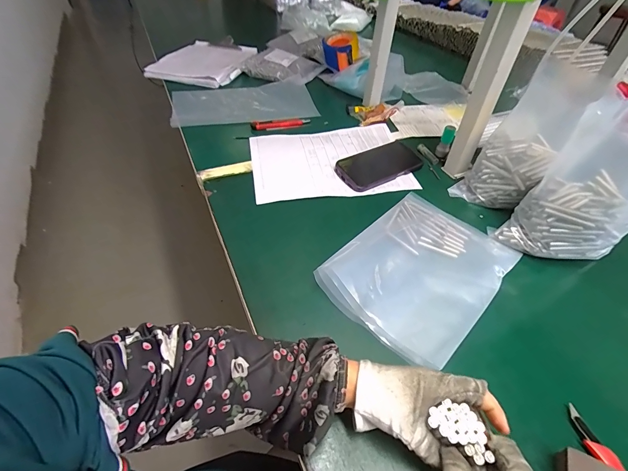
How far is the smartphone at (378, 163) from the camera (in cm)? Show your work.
Edges: (341, 180), (415, 152)
Physical span across the view ≈ 14.6 cm
Span in the image = √((415 - 341)² + (180 - 152)²) = 79 px
Focal length ≈ 330 px
Depth = focal length × physical span / span in the image = 330 × 14.6 / 79 = 61.0 cm
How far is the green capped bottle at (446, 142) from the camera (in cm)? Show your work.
Edges: (452, 125), (439, 158)
Physical span across the view ≈ 7.0 cm
Span in the image = √((452 - 439)² + (158 - 125)²) = 35 px
Depth = focal length × physical span / span in the image = 330 × 7.0 / 35 = 66.0 cm
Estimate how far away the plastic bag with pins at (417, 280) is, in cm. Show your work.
Edges: (345, 244), (468, 334)
Physical span across the view ≈ 20.6 cm
Span in the image = √((468 - 345)² + (334 - 244)²) = 152 px
Depth = focal length × physical span / span in the image = 330 × 20.6 / 152 = 44.7 cm
